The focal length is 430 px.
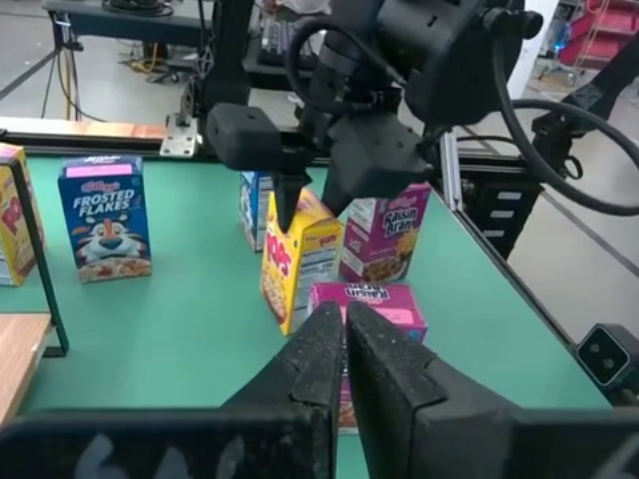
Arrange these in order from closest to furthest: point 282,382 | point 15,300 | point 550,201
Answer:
point 282,382 < point 15,300 < point 550,201

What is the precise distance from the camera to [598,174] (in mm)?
3168

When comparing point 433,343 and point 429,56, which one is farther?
point 433,343

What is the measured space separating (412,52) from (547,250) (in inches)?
91.42

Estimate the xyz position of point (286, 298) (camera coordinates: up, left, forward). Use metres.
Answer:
(-0.055, 0.031, 0.400)

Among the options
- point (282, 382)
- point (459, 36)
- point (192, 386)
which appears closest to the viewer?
point (282, 382)

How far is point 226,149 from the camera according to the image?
28.5 centimetres

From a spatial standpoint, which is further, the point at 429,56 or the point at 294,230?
the point at 294,230

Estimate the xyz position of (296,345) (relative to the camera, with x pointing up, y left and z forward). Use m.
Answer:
(-0.019, 0.004, 0.079)

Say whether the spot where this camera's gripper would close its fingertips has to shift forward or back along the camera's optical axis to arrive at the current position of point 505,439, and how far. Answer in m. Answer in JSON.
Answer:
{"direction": "back", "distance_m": 0.072}

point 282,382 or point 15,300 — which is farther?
point 15,300

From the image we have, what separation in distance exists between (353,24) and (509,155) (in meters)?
0.667

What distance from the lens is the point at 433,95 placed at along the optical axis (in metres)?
0.231

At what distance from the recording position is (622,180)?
315.7 cm

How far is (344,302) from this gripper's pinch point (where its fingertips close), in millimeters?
173

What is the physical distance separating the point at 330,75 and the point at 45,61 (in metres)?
4.271

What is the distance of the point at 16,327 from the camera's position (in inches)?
12.62

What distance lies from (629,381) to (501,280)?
176mm

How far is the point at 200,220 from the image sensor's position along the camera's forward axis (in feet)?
1.821

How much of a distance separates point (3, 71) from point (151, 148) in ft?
11.978

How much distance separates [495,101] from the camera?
0.822 feet

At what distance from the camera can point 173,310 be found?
0.420 m

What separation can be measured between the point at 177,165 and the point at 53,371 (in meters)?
0.390

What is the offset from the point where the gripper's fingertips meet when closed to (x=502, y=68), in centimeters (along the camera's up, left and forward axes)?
(10.8, -8.8, 11.5)

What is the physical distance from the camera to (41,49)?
153.76 inches

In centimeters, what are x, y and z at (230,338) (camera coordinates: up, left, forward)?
(-9.3, 8.3, 40.1)

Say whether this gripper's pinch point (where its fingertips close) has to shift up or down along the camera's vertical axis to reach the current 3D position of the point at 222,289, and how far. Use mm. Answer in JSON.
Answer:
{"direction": "down", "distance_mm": 33}
